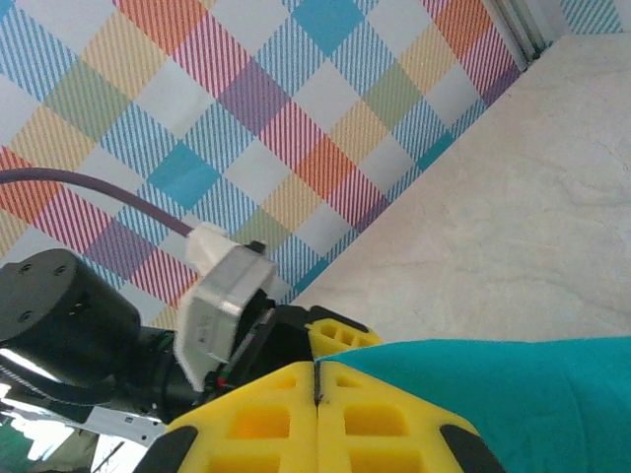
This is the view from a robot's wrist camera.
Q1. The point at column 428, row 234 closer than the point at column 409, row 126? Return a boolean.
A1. True

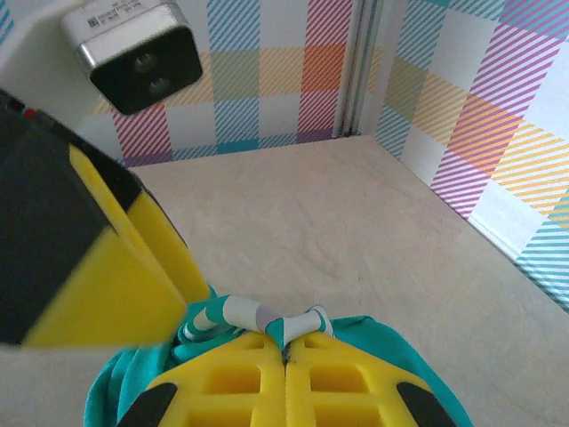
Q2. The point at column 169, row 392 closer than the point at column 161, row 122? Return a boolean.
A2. True

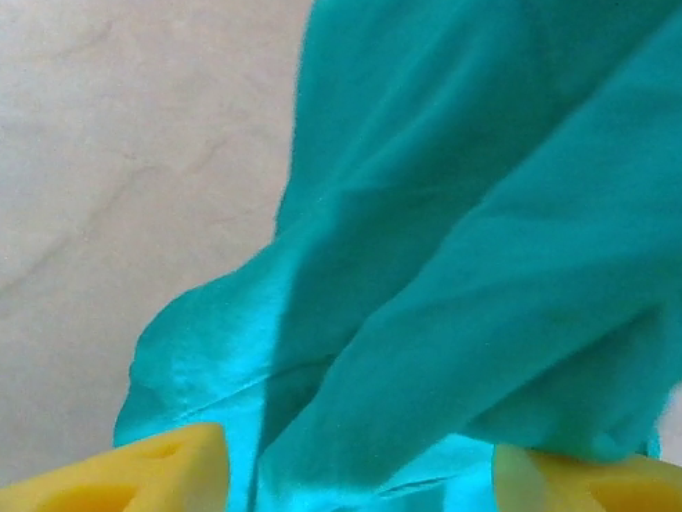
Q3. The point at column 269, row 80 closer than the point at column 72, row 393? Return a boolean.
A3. False

